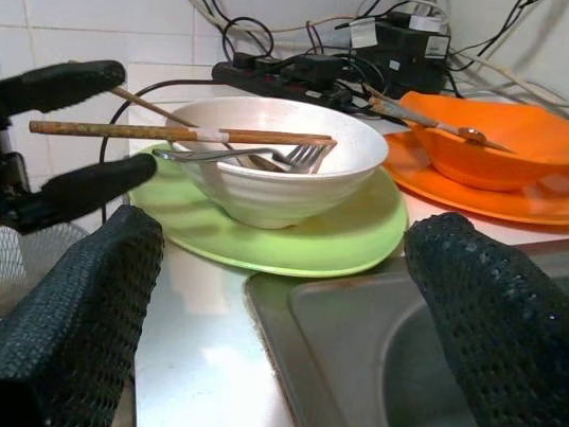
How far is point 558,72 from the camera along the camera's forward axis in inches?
22.39

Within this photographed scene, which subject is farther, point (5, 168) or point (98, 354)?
point (5, 168)

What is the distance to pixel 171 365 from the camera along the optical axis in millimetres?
199

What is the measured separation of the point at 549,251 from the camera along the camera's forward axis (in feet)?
1.106

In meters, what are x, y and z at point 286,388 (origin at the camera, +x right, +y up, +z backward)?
(0.001, -0.078, -0.194)

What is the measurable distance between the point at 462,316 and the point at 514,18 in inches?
27.03

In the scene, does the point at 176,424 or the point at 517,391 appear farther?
the point at 176,424

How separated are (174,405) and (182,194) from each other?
0.566ft

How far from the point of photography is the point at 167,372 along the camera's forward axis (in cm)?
19.5

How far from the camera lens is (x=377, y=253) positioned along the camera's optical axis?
27.4 centimetres

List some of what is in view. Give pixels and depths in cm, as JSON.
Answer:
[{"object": "bowl", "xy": [277, 175], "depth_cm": 23.3}]

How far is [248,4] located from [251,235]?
619 mm

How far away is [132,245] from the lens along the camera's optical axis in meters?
0.082

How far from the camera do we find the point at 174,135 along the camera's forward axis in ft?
0.843

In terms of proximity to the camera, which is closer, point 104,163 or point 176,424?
point 176,424

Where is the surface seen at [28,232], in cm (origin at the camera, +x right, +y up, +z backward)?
(-12.9, -1.0, -20.7)

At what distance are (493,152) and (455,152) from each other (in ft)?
0.108

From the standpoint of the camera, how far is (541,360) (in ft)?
0.211
